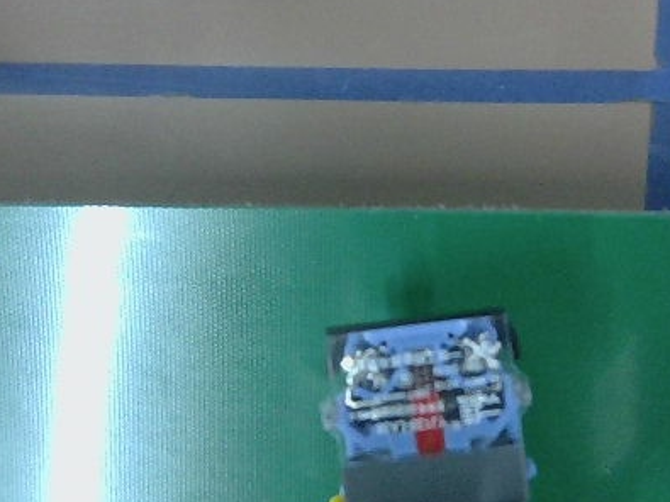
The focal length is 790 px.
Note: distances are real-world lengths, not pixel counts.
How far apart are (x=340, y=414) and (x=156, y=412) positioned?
2.41 inches

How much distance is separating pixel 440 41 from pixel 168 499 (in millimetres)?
156

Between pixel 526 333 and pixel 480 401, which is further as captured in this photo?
pixel 526 333

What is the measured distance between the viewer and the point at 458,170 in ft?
0.816

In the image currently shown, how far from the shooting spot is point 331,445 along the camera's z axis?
186mm

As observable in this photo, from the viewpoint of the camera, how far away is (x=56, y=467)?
195 mm

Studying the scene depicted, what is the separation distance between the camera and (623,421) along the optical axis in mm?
177

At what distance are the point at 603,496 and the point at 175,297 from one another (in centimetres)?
11.1

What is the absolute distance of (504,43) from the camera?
0.246 meters

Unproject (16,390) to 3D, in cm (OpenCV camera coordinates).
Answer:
(-7.7, 3.4, 19.6)

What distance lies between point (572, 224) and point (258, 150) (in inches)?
4.49

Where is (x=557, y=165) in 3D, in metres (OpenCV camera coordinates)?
(0.069, -0.027, 0.245)

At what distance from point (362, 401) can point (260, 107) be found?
5.24 inches

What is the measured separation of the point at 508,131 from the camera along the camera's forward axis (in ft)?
0.808

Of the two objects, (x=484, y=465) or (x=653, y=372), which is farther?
(x=653, y=372)

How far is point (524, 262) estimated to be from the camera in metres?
0.179

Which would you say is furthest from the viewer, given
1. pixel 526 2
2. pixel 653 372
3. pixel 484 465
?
pixel 526 2

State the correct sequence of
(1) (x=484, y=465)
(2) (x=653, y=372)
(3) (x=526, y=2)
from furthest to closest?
1. (3) (x=526, y=2)
2. (2) (x=653, y=372)
3. (1) (x=484, y=465)

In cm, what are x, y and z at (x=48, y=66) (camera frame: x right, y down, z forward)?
(-9.1, -5.8, 26.4)

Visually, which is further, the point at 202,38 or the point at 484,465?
the point at 202,38

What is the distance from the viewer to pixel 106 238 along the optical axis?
19.2 cm

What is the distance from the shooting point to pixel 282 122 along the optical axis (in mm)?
255

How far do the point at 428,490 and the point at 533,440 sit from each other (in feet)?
0.154
